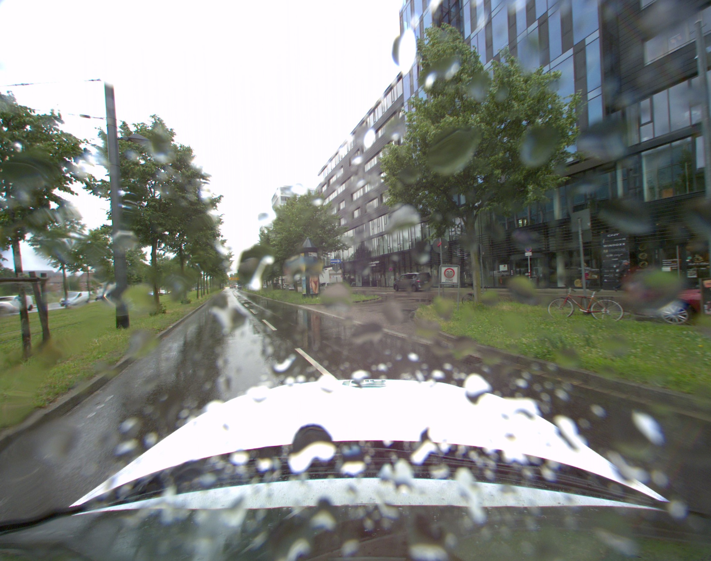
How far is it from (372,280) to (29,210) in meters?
47.1

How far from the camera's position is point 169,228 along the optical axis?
527 inches

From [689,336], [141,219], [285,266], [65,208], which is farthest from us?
[285,266]

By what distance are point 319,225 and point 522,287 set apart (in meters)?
19.0

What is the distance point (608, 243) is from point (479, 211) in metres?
14.0

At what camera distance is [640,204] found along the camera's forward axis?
15544 millimetres

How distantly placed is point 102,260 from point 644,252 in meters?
56.2

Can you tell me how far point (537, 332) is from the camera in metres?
4.78

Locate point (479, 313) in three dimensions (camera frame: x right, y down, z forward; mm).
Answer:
(3973, 1141, 8845)

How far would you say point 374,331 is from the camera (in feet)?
26.2

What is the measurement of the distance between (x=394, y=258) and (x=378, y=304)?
2282 centimetres

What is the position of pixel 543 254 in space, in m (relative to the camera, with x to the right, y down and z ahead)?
(13.87, -1.83, 20.16)

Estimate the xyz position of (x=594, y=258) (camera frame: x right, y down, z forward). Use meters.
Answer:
(19.19, -1.63, 21.81)

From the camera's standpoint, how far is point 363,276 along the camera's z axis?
158 feet

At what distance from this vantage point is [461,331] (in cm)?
656

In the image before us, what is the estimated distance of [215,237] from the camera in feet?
77.8

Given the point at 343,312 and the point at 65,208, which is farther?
the point at 343,312

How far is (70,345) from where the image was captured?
22.7ft

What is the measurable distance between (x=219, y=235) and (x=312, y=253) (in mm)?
9778

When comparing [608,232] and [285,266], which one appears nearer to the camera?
[608,232]

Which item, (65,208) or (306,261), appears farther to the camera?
(306,261)

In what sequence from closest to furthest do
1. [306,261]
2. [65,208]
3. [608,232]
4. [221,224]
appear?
[65,208] < [221,224] < [608,232] < [306,261]

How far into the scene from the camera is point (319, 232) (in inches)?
1221
